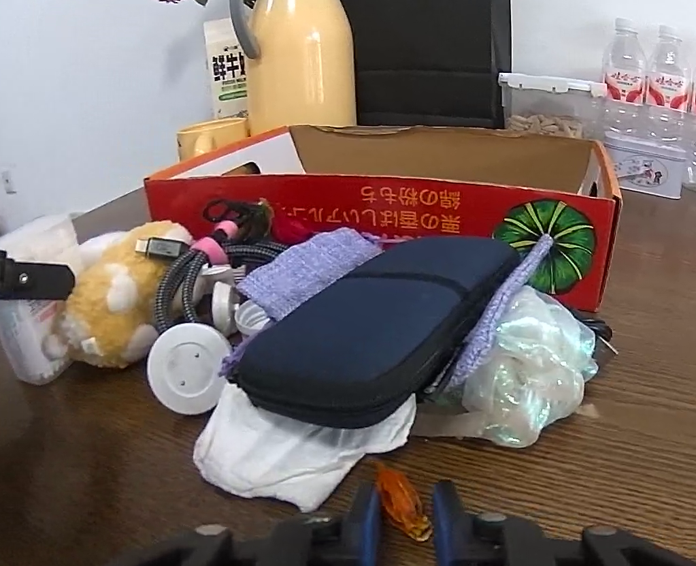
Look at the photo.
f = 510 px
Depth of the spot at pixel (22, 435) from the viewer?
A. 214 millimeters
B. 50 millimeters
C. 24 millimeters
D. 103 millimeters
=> A
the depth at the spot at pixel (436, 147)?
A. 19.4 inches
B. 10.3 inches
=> A
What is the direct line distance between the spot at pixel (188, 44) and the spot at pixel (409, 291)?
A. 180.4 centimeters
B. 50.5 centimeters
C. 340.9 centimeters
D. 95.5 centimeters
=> D
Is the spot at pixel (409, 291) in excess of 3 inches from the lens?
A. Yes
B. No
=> A
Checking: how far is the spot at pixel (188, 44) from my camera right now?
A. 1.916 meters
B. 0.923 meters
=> B
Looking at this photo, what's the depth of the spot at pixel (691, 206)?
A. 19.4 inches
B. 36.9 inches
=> A
